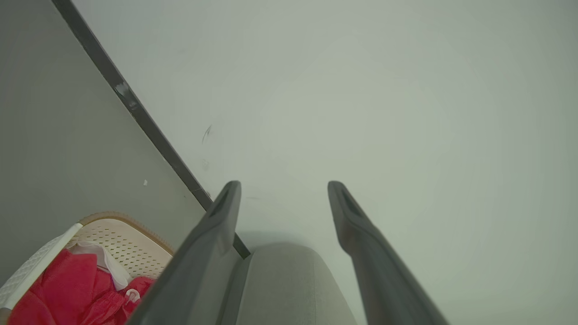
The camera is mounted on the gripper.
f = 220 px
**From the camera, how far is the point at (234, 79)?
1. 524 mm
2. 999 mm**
1

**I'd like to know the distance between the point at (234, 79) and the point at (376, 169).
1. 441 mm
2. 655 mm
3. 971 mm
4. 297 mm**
1

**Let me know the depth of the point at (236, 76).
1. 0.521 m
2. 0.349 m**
1

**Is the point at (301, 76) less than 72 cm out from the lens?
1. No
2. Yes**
2

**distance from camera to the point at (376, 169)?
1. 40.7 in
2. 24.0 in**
2

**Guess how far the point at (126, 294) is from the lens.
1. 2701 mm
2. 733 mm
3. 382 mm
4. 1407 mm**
3

